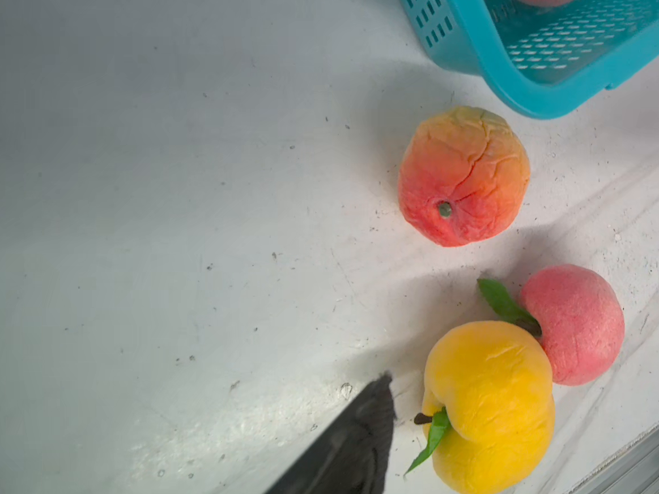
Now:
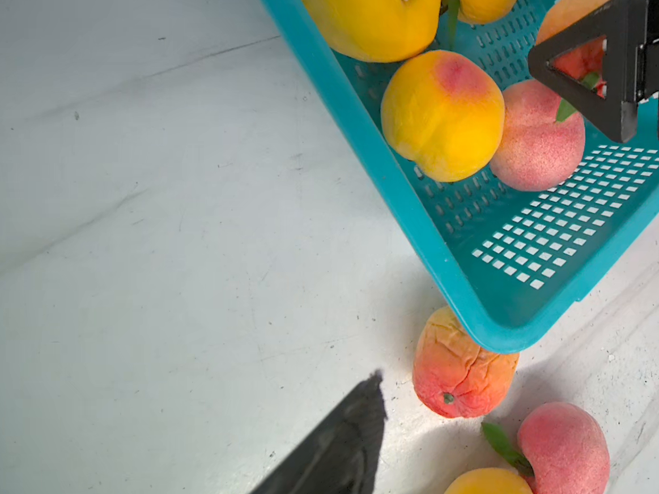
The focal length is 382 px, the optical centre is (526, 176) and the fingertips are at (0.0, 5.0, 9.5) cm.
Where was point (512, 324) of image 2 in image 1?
[539, 80]
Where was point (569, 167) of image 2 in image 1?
out of view
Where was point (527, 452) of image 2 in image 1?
[532, 307]
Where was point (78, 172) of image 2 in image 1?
out of view
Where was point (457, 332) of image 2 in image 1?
[456, 125]
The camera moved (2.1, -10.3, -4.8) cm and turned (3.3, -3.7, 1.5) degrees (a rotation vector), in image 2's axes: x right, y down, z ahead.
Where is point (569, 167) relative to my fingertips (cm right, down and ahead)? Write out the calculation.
In image 1: out of view, so can't triangulate
Estimated depth ≈ 27.7 cm
Right of the camera = (x - centre x) * depth / focal length = (569 - 526) * 27.7 / 382 = 3.1 cm
Down from the camera = (y - centre y) * depth / focal length = (167 - 176) * 27.7 / 382 = -0.7 cm
From the fingertips = (right, down, depth) - fingertips = (3.1, -0.7, 27.7) - (0.0, 5.0, 9.5) = (3.1, -5.7, 18.2) cm
Would closing now pinch that exact spot? no
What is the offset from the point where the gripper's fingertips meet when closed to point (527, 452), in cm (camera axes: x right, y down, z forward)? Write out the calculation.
In image 1: (532, 307)
Lens distortion: small, but non-square pixels can throw off triangulation
Estimated depth ≈ 28.4 cm
Right of the camera ≈ 0.0 cm
Down from the camera ≈ 19.2 cm
From the fingertips = (right, down, depth) - fingertips = (0.0, 19.2, 28.4) - (0.0, 5.0, 9.5) = (0.0, 14.2, 18.9) cm
Would closing now pinch that exact spot? no
